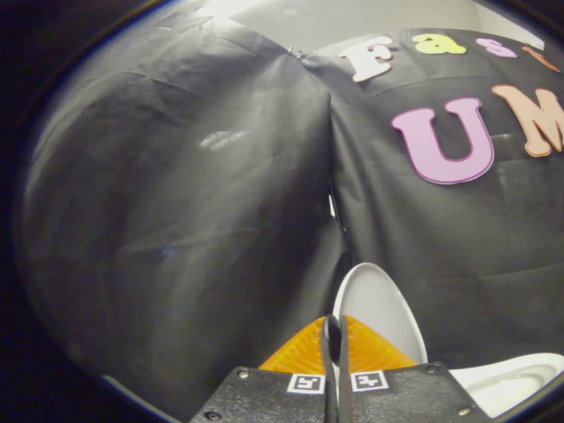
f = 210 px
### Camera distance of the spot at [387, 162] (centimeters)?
Approximately 60.6 centimeters.

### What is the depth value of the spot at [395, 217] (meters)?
Maybe 0.569 meters.

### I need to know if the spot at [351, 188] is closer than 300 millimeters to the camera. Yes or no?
no

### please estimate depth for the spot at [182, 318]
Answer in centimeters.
Depth: 28.0 centimeters.

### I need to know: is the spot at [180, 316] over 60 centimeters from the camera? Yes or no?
no

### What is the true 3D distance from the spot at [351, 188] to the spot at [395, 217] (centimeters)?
Roughly 17.3 centimeters.

